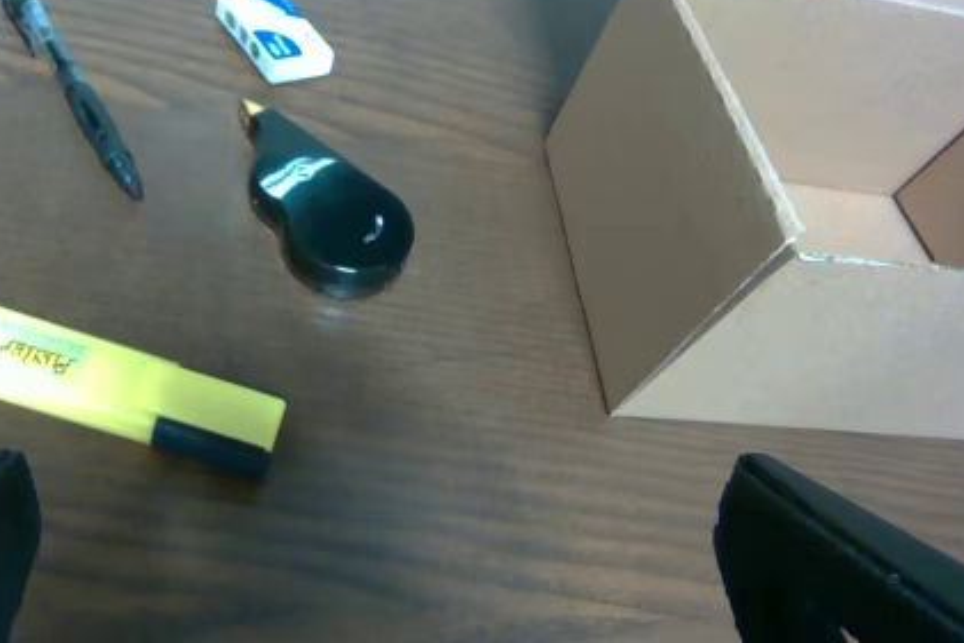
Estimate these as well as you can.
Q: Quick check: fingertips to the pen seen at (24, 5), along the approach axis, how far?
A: 24.6 centimetres.
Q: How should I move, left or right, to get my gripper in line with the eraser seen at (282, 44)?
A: Left.
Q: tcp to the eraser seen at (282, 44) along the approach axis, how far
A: 24.7 centimetres.
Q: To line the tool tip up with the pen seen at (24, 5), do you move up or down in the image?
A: Up.
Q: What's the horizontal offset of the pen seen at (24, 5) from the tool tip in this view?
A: 14.5 centimetres left.
